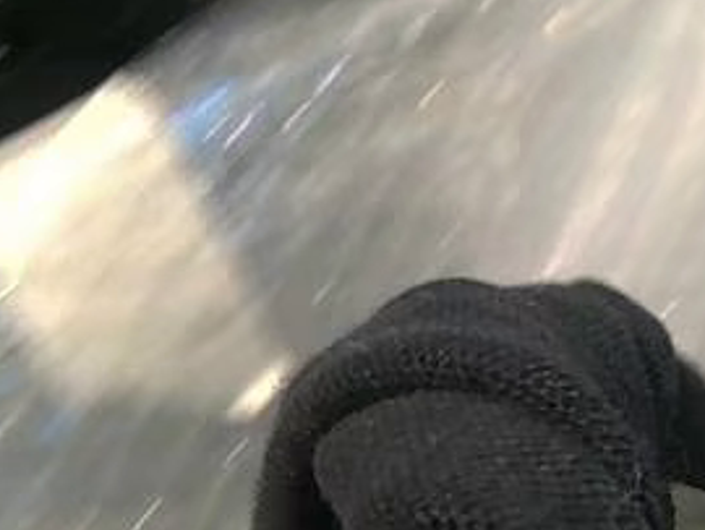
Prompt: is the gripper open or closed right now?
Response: i can't tell, since no gripper jaws are clearly visible in this blurry shot.

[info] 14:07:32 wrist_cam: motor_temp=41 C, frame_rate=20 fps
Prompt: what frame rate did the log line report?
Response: the log reported a frame rate of 20 fps.

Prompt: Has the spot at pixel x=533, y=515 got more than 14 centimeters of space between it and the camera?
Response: no

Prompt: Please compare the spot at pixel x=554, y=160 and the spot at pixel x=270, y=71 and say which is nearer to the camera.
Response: the spot at pixel x=270, y=71

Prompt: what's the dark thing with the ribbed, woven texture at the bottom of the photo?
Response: it looks like some kind of dark knitted fabric, though i can't tell exactly what item it is.

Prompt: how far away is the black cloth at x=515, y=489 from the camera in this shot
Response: 6.3 centimeters

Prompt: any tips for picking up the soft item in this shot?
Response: pinch a fold of it gently and lift slowly so it doesn't snag or stretch.

